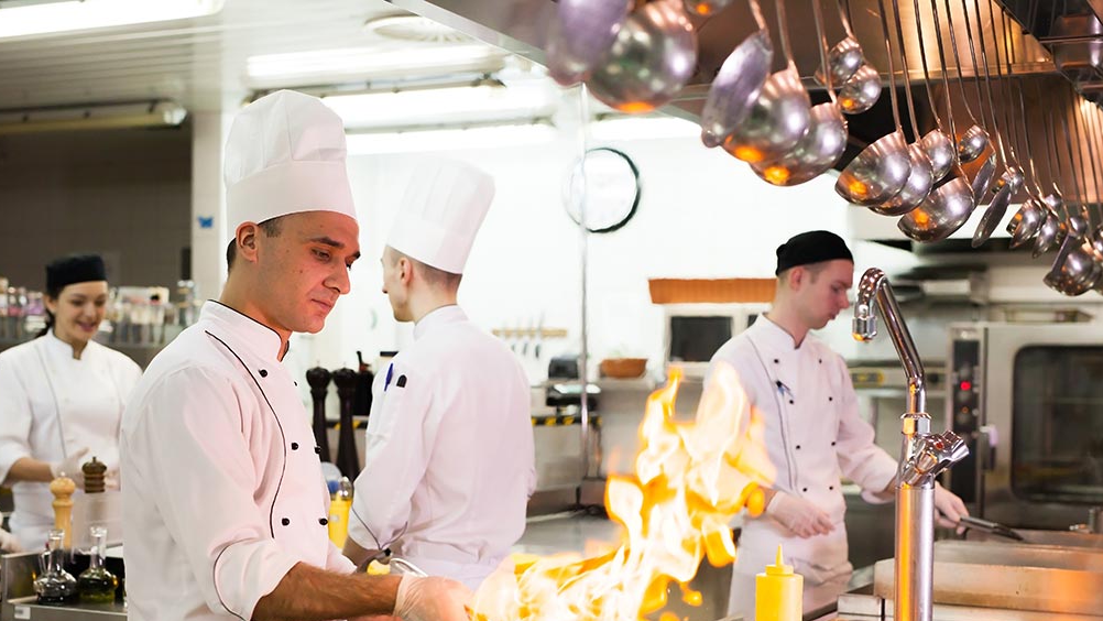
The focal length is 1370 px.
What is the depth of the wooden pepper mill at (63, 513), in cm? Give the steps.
Edge pixels: (64, 476), (64, 548)
Physical size ≈ 18.1 cm
Size in pixels = 548 - 476 = 72 px
Distance from the camera = focal length × physical size / size in pixels = 1370 × 18.1 / 72 = 344.4 cm
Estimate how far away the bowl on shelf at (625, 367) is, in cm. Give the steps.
Edge pixels: (598, 368), (646, 368)
Physical size ≈ 23.4 cm
Size in pixels = 646 - 598 = 48 px
Distance from the camera = focal length × physical size / size in pixels = 1370 × 23.4 / 48 = 667.9 cm
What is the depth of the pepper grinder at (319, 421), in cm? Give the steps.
Edge pixels: (320, 367), (320, 461)
Physical size ≈ 29.6 cm
Size in pixels = 461 - 367 = 94 px
Distance from the camera = focal length × physical size / size in pixels = 1370 × 29.6 / 94 = 431.4 cm
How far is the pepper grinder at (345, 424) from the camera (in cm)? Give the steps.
Edge pixels: (345, 367), (347, 477)
Physical size ≈ 33.0 cm
Size in pixels = √((347 - 345)² + (477 - 367)²) = 110 px
Distance from the camera = focal length × physical size / size in pixels = 1370 × 33.0 / 110 = 411.0 cm
